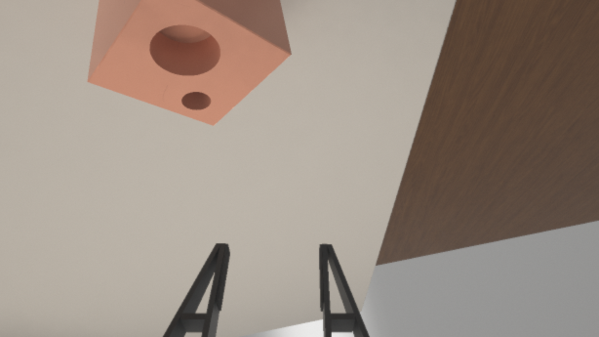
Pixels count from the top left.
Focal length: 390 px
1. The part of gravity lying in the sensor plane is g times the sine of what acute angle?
about 61°
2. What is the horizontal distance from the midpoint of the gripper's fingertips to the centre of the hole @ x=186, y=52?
about 1.2 in
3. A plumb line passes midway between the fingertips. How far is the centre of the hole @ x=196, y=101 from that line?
about 1.3 in
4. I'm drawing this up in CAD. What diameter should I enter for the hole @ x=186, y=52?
about 1.2 in
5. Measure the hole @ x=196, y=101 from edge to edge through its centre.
about 0.6 in
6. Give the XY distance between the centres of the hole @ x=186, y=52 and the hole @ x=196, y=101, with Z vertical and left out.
about 1.3 in
